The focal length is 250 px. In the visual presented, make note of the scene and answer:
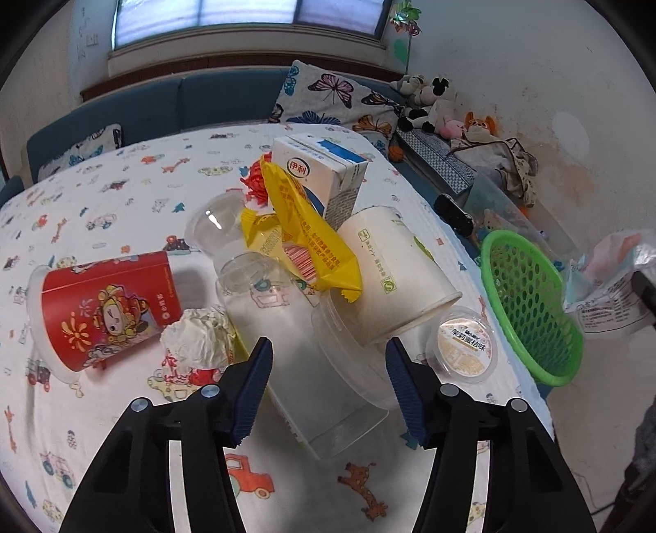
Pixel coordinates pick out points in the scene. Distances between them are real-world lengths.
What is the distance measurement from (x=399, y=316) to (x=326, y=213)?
0.087 m

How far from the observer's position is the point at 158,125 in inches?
31.64

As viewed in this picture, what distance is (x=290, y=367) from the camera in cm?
17.5

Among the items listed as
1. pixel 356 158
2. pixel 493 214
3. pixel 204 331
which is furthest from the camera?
pixel 493 214

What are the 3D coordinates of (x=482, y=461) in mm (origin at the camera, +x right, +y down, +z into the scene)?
(134, 157, 143)

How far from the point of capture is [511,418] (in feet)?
0.176

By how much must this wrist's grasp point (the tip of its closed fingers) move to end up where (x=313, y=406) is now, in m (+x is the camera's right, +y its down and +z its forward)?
(-0.010, 0.054, 0.030)

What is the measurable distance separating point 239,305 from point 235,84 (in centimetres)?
112.5

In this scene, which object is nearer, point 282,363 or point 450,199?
point 282,363

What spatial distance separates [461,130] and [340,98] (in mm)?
567

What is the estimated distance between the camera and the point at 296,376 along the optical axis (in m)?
0.172

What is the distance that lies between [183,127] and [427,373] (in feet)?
4.192

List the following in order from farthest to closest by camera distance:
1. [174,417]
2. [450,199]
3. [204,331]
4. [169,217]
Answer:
1. [450,199]
2. [169,217]
3. [204,331]
4. [174,417]

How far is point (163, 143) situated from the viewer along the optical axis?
349mm

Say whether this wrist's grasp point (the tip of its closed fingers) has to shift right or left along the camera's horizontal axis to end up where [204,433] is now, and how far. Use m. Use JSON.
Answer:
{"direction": "left", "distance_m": 0.033}

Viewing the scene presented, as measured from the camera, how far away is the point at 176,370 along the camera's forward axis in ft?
0.403

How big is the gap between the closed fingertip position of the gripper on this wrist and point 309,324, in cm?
7.0

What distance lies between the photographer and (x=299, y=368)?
0.177m

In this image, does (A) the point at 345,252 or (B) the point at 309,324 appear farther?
(B) the point at 309,324

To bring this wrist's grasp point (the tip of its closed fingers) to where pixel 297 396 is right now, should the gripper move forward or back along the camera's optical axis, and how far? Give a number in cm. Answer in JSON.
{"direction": "forward", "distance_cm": 3.3}

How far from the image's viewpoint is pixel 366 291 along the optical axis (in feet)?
0.455

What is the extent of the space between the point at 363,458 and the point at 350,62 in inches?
66.32

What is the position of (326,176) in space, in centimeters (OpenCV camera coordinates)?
(0.0, -6.5, 15.2)

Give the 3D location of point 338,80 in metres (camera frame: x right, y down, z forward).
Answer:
(0.048, -0.889, 0.870)

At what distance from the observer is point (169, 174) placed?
291 mm

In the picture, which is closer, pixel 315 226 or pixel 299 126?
pixel 315 226

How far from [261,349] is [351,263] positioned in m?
0.063
